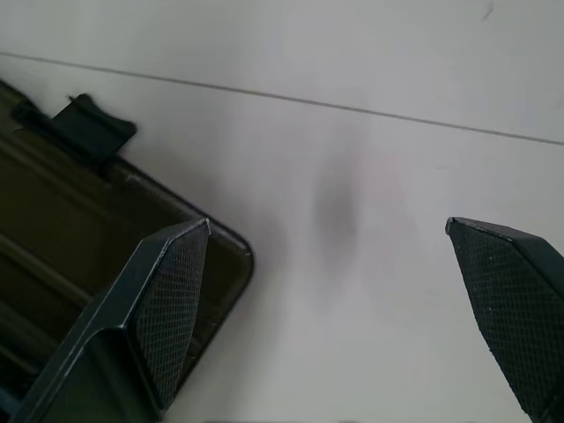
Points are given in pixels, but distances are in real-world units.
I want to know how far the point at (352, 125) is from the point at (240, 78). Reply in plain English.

Estimated: 2.6 inches.

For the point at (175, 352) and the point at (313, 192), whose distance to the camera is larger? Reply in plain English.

It would be the point at (313, 192).

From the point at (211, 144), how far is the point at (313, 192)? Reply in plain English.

Close to 2.2 inches.

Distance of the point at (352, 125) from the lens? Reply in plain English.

About 7.3 inches from the camera.

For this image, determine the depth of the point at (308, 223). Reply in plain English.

It's 6.5 inches away.

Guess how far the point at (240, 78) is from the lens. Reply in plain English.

Roughly 7.3 inches from the viewpoint.

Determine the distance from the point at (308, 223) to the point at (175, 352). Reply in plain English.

Around 4.0 inches.

